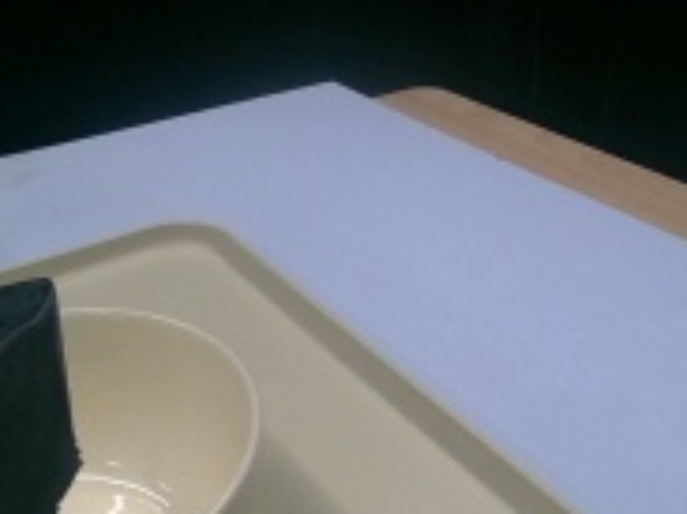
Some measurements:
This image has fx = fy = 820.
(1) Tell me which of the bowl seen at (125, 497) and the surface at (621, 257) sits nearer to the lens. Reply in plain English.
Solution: The bowl seen at (125, 497) is closer.
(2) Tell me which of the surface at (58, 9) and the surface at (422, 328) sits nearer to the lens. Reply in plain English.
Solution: The surface at (422, 328) is closer.
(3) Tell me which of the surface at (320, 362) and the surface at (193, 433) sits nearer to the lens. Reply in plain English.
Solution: The surface at (193, 433) is closer.
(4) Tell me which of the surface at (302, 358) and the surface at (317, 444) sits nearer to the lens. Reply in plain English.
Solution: The surface at (317, 444) is closer.
